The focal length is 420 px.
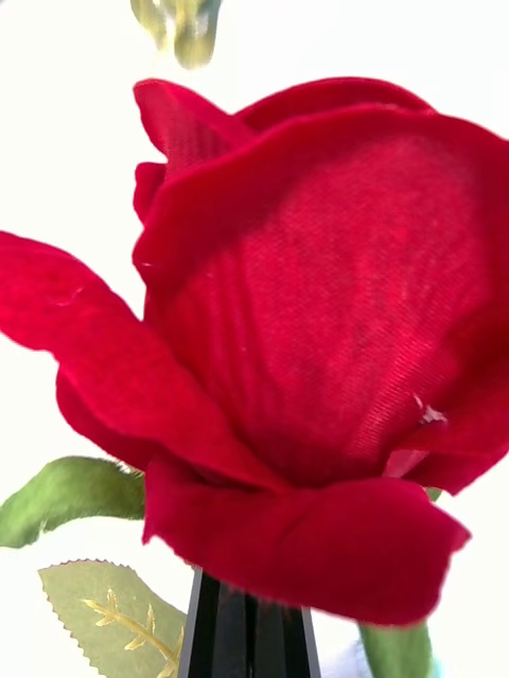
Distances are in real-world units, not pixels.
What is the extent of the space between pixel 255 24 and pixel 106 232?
0.521ft

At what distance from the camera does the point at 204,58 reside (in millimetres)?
234

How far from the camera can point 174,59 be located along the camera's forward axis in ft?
0.753

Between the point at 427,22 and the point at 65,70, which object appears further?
the point at 427,22

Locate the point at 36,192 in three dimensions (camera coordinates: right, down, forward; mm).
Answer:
(-107, -73, 204)

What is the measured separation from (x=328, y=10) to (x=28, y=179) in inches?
8.30

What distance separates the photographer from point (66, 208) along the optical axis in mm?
205

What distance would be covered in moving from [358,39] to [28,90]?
19.8cm

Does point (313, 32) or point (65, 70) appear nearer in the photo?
point (65, 70)

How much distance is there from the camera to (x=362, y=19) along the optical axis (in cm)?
26.2

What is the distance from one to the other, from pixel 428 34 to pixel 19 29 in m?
0.248

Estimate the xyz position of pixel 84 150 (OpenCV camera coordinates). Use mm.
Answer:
(-86, -97, 212)

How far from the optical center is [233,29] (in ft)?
0.794

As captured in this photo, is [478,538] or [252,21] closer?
[478,538]

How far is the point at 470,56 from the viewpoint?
0.900 ft

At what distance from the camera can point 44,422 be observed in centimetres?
18.6

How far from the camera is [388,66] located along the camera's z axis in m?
0.260
